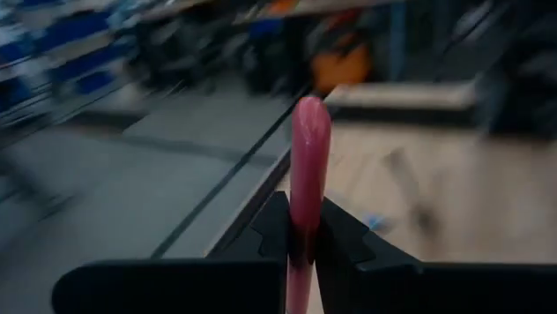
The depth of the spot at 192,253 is 1.547 m.
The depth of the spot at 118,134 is 3.176 m.
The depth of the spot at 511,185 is 0.402 m.
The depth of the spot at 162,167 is 2.381 m.
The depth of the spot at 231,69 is 4.100 m.
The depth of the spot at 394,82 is 2.482 m.
